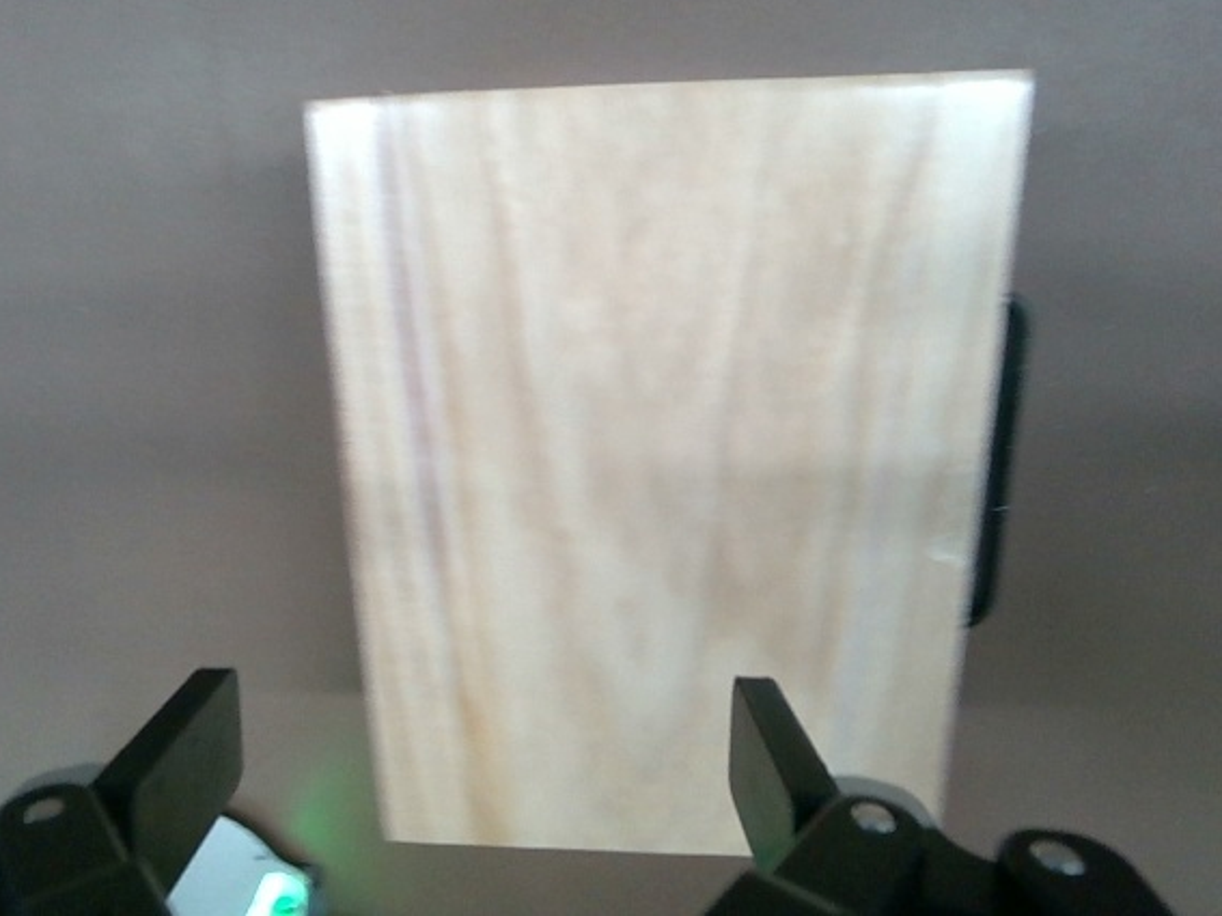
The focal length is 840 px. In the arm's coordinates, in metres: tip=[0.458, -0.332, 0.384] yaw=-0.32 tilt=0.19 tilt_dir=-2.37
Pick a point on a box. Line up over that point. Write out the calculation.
Box: pixel (664, 442)
Where the gripper would land: (552, 447)
Error right in the picture ≈ 0.046 m
Error up in the picture ≈ 0.002 m
Picture right, in the arm's axes = (cos(yaw), sin(yaw)) = (cos(-0.32), sin(-0.32)) = (0.949, -0.315)
Picture up, in the arm's axes = (-sin(yaw), cos(yaw)) = (0.315, 0.949)
Move = error right × picture right + error up × picture up = 0.046 × (0.949, -0.315) + 0.002 × (0.315, 0.949) = (0.044, -0.013) m
New position = tip + move = (0.458, -0.332) + (0.044, -0.013) = (0.502, -0.345) m
Distance to move = √(0.044² + (-0.013)²) = 0.046 m
Lined up already (within 0.02 m)? 0.046 ≥ 0.02, so no
